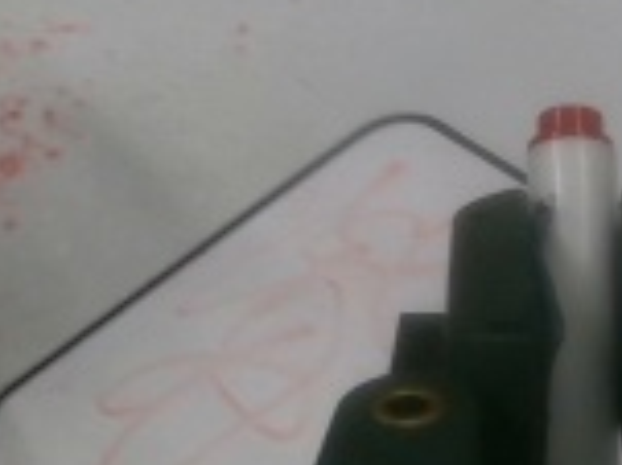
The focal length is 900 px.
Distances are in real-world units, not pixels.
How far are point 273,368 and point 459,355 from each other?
0.547 feet

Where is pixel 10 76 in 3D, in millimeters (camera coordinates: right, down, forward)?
(-115, -62, 385)

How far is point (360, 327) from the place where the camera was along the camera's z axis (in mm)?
240

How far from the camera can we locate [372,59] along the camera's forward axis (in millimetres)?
324

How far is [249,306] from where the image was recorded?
0.257m

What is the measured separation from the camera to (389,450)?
0.067m

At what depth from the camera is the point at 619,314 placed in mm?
90

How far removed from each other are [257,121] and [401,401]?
0.826 ft

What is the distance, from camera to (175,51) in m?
0.363

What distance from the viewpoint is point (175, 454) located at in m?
0.232

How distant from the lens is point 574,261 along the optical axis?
91 mm

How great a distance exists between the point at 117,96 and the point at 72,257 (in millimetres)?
79

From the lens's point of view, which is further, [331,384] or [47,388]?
[47,388]

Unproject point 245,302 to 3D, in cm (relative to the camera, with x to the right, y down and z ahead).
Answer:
(-1.7, 2.0, 25.8)

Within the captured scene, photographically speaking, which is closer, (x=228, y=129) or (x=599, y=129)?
(x=599, y=129)

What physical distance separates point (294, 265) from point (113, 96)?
0.129 metres

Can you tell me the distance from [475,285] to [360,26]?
10.58 inches

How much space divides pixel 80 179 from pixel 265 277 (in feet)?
0.314

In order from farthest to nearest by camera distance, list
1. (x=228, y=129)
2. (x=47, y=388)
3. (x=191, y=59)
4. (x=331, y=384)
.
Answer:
(x=191, y=59), (x=228, y=129), (x=47, y=388), (x=331, y=384)

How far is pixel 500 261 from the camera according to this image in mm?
86

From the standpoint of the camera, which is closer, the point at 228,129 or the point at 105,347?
the point at 105,347

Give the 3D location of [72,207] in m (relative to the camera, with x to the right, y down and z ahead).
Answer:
(-0.076, -0.008, 0.318)

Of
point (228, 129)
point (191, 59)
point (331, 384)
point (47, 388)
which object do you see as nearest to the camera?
point (331, 384)
